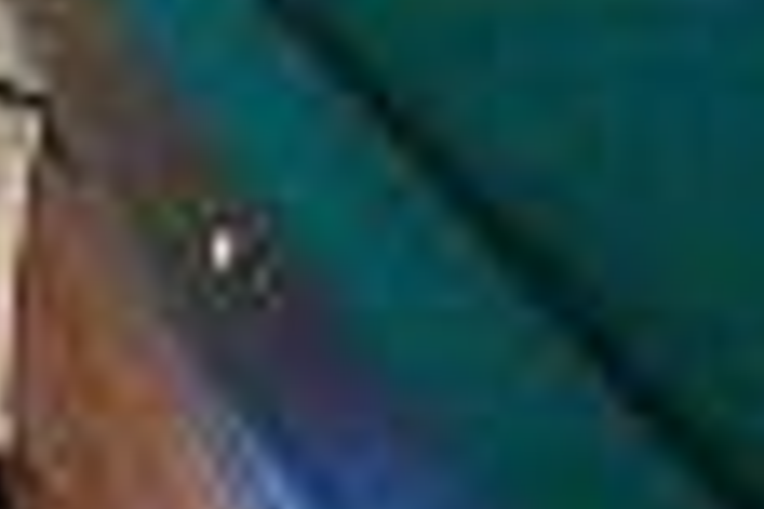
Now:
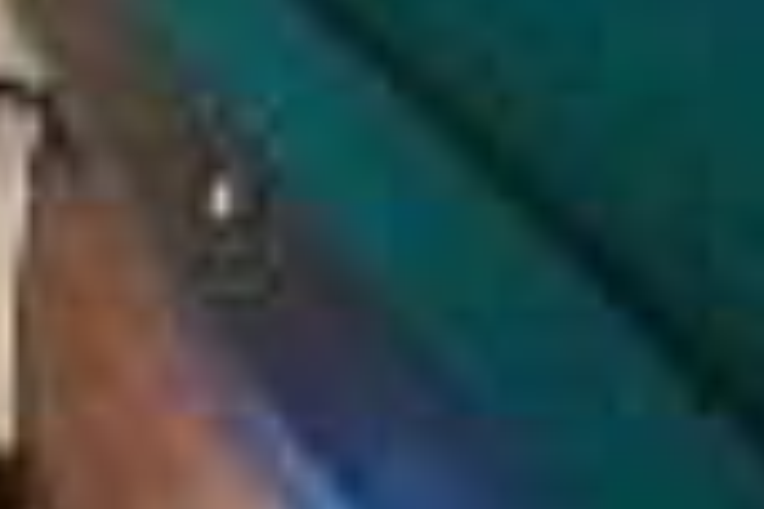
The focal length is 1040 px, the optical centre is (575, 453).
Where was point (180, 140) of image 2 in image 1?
[187, 185]
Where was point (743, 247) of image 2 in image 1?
[742, 338]
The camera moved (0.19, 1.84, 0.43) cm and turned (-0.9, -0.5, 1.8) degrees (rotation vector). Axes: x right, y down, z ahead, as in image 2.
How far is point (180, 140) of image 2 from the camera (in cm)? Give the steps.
In image 1: (187, 185)
Lens distortion: too large to triangulate
Depth: about 42.8 cm
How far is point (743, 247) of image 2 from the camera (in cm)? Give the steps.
In image 1: (742, 338)
Lens distortion: small
With the camera's turn undone = (742, 338) rotated by (0.9, 0.5, -1.8) degrees = (748, 316)
Shift in y = 316 - 247 = 69 px
Pixels from centre = 316 - 453 = -137 px
Depth = (focal length * move down - pixels from centre * move ahead) / shift = (1040 * 1.84 - (-137) * 0.43) / 69 = (1913.6 - (-58.91)) / 69 = 1972.51 / 69 = 28.6 cm
